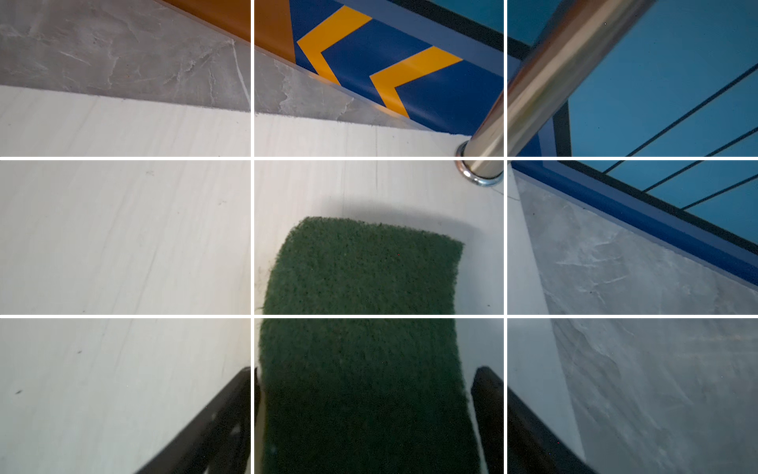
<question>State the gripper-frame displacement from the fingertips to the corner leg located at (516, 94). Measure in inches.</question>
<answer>right 2.5 in, up 3.4 in, forward 2.7 in</answer>
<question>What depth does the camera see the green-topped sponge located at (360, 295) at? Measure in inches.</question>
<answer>3.7 in</answer>
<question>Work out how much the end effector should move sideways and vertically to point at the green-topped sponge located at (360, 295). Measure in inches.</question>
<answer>left 0.2 in, up 1.1 in</answer>
